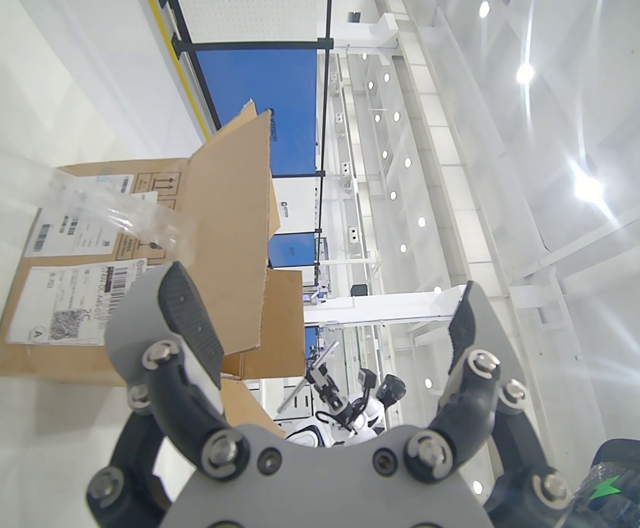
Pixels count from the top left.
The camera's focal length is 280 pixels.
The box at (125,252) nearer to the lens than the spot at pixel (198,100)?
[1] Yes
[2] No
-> [1]
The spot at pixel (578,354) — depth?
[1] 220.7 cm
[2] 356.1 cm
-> [2]
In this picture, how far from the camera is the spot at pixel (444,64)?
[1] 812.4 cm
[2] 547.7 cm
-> [2]
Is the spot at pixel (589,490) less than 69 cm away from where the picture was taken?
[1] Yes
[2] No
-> [1]
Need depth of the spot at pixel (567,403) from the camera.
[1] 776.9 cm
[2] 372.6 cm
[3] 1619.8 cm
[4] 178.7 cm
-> [2]
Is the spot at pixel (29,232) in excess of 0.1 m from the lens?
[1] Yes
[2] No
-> [1]
